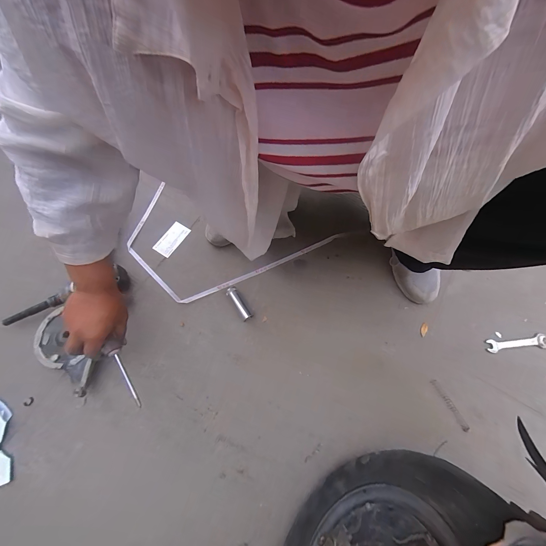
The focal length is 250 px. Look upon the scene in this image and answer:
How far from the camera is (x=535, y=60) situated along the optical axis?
131mm

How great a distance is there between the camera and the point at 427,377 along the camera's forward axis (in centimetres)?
50.3

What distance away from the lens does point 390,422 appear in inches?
18.35

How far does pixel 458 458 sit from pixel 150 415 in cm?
57.2

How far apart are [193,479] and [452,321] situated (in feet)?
2.004

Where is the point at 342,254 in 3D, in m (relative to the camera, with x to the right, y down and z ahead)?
(0.170, -0.045, 0.598)

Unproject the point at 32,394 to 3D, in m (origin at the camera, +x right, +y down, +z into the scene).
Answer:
(-0.475, 0.240, 0.483)

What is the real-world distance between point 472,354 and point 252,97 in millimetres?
639

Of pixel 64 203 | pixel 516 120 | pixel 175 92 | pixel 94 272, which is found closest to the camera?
pixel 516 120

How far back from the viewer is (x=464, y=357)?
0.525m

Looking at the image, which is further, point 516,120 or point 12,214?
point 12,214

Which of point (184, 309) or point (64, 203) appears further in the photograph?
point (184, 309)

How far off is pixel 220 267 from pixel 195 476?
0.405 metres

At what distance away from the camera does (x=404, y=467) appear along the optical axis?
0.342 meters

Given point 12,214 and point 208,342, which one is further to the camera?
point 12,214

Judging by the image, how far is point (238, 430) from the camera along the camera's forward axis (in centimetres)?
46.4

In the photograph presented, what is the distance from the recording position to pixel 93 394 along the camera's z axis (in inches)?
19.07

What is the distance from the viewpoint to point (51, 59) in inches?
6.92

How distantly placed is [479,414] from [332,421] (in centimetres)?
29.1

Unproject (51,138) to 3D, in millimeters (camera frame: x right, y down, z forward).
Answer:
(-216, -131, 239)

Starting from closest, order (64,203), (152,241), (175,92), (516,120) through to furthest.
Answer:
(516,120) → (175,92) → (64,203) → (152,241)

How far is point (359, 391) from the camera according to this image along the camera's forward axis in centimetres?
49.5

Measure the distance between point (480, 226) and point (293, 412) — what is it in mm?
440
